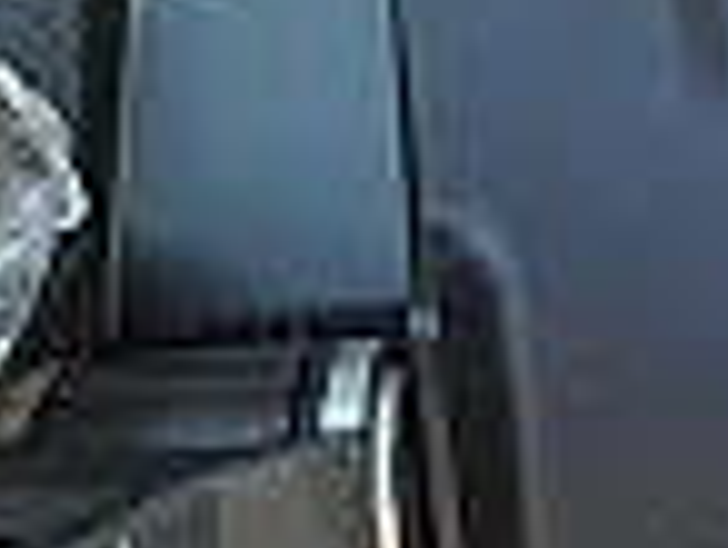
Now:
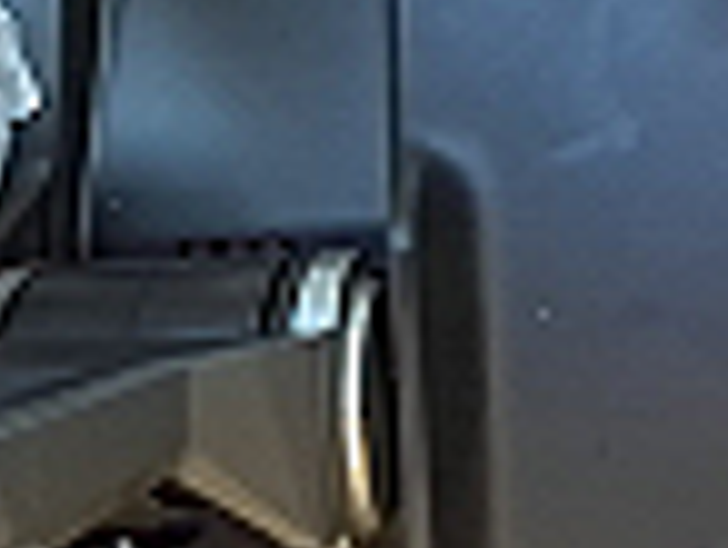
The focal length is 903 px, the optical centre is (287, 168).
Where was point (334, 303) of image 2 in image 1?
[362, 394]
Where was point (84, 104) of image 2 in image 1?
[106, 185]
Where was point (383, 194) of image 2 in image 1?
[404, 273]
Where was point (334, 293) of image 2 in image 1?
[362, 384]
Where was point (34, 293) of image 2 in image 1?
[64, 394]
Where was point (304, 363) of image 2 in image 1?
[333, 466]
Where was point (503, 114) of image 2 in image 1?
[523, 200]
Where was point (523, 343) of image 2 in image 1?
[556, 432]
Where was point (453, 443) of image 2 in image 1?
[491, 535]
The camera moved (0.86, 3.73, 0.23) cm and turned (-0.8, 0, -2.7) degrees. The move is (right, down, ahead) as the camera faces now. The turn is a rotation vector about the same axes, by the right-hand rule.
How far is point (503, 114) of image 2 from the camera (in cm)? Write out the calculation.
Match in image 1: (523, 200)
Lens distortion: small
With the camera's turn undone = (523, 200) rotated by (0.8, 0, 2.7) degrees = (521, 198)
Shift in y = 198 − 114 = 84 px
Pixels from centre = 198 − 168 = 30 px
Depth = (focal length × move down − pixels from centre × move ahead) / shift = (903 × 3.73 − 30 × 0.23) / 84 = (3368.19 − 6.9) / 84 = 3361.29 / 84 = 40.0 cm
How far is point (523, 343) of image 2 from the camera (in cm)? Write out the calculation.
Match in image 1: (556, 432)
Lens distortion: small
With the camera's turn undone = (556, 432) rotated by (0.8, 0, 2.7) degrees = (543, 431)
Shift in y = 431 − 343 = 88 px
Pixels from centre = 431 − 168 = 263 px
Depth = (focal length × move down − pixels from centre × move ahead) / shift = (903 × 3.73 − 263 × 0.23) / 88 = (3368.19 − 60.49) / 88 = 3307.7 / 88 = 37.6 cm
